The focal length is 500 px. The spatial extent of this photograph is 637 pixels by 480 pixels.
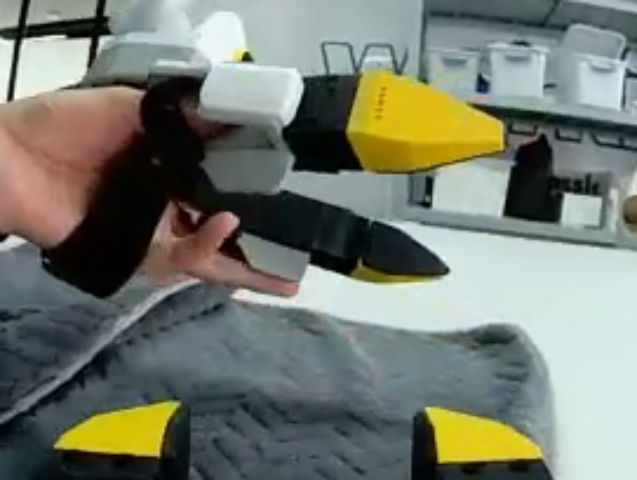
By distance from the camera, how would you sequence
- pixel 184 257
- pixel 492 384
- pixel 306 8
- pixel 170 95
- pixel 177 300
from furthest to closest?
pixel 306 8 → pixel 177 300 → pixel 492 384 → pixel 184 257 → pixel 170 95

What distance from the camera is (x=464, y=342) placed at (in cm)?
36.0

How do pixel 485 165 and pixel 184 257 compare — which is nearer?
pixel 184 257

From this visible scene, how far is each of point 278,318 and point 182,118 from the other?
9.24 inches

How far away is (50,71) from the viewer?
3.762m

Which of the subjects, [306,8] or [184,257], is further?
[306,8]

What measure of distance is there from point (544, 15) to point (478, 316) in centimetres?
242.9

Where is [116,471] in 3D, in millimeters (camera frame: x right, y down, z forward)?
(-35, 43, 78)

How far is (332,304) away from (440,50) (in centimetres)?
216.6

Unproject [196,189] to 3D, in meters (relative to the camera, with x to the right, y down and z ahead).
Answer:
(-0.046, -0.019, 0.184)

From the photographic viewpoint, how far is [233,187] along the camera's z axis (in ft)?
0.540

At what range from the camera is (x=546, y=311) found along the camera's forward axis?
485mm

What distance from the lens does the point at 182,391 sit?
9.70 inches

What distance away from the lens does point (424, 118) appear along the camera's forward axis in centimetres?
14.3

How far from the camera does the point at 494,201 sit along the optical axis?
2419 mm

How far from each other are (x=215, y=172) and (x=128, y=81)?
0.065 meters

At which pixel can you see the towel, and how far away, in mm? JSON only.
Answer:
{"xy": [309, 410], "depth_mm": 247}

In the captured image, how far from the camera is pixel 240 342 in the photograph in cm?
32.5
